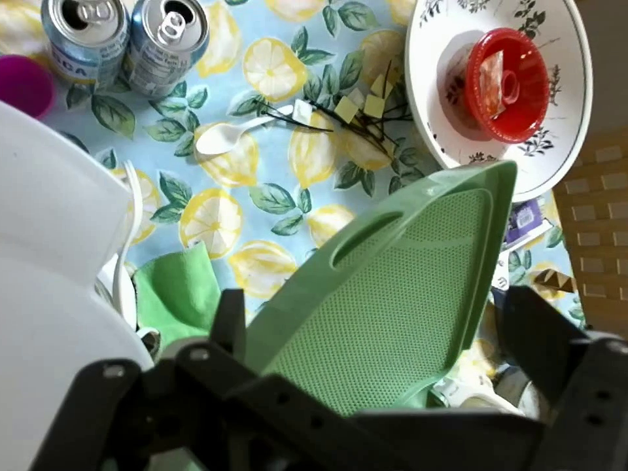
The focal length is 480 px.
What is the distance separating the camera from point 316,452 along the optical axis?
7.6 centimetres

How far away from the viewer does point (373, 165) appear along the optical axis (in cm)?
62.1

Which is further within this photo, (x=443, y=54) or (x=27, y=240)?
(x=443, y=54)

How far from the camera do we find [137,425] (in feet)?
0.347

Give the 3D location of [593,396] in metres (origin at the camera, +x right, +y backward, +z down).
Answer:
(0.052, -0.092, 0.030)

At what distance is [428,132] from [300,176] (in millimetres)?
157

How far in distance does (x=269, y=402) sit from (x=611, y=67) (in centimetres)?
105.1

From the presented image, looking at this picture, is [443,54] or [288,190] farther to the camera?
[443,54]

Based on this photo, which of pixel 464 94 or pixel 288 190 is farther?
pixel 464 94

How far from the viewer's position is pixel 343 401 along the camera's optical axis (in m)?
0.325

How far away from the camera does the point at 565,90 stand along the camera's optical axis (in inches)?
28.32

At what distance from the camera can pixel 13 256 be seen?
18.0cm

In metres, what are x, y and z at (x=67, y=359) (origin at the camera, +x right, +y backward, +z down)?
(-0.099, -0.188, 0.050)

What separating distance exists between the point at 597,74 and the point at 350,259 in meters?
0.928

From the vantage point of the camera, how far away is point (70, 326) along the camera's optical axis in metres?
0.189

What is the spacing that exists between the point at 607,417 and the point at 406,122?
23.21 inches

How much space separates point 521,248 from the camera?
0.744 metres

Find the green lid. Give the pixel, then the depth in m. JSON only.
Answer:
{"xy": [399, 282], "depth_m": 0.318}
